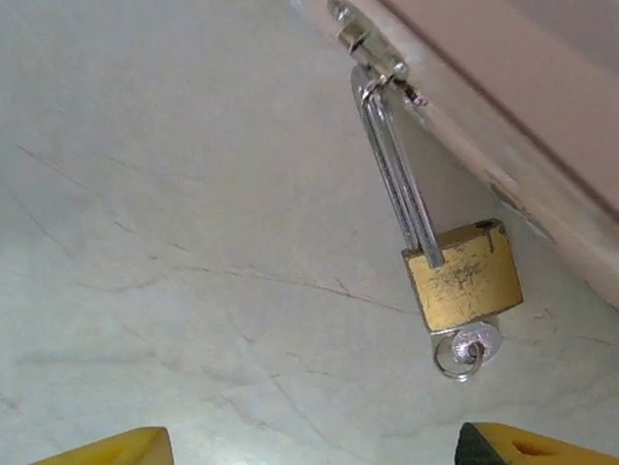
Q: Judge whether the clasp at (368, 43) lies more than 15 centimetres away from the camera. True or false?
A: False.
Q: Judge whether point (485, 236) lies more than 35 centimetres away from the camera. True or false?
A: False.
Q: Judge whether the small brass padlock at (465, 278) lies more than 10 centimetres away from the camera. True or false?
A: True.
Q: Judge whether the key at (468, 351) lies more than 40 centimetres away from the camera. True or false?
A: False.
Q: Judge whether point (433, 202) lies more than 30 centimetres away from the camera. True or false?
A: False.
